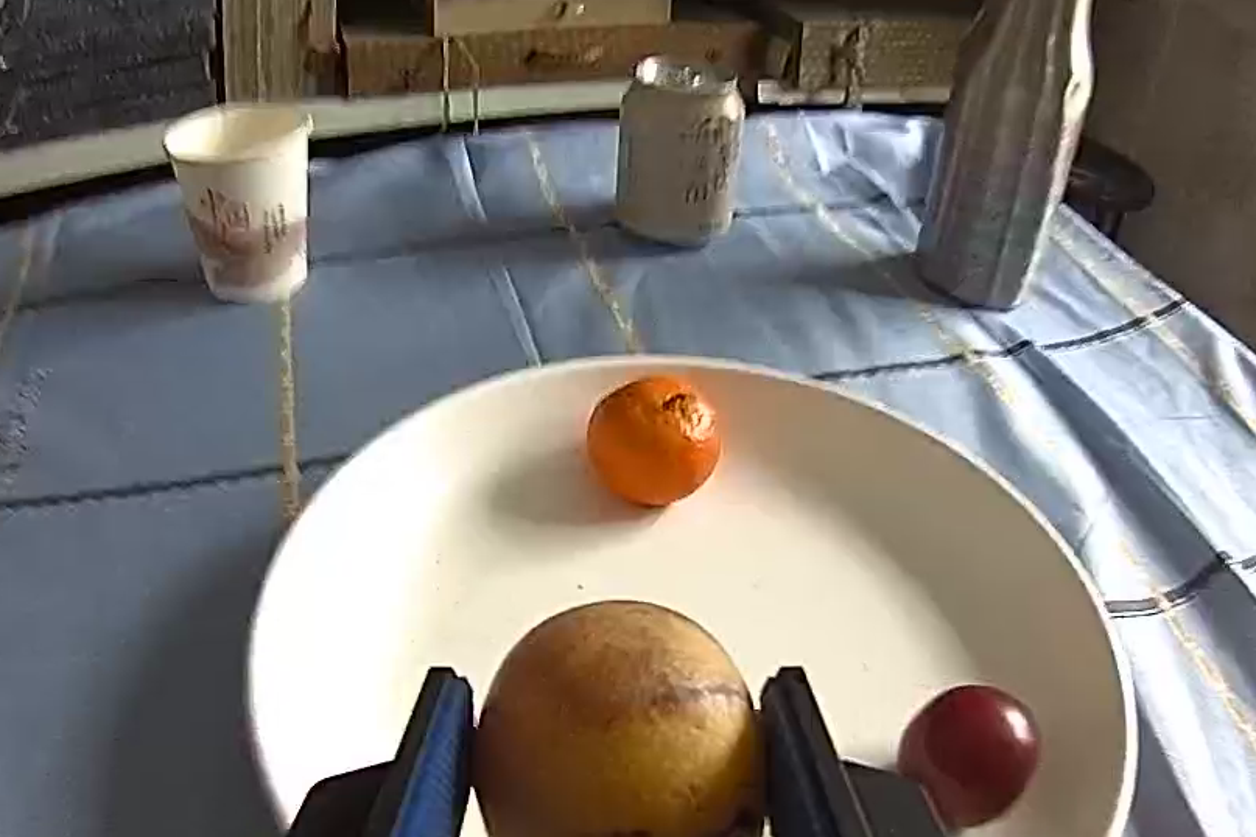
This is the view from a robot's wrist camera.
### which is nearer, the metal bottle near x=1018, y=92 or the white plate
white plate

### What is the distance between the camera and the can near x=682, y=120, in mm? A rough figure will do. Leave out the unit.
462

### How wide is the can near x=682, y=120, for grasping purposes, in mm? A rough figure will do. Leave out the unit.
62

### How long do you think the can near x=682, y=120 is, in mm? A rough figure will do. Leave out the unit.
96

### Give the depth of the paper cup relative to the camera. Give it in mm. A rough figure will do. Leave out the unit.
391

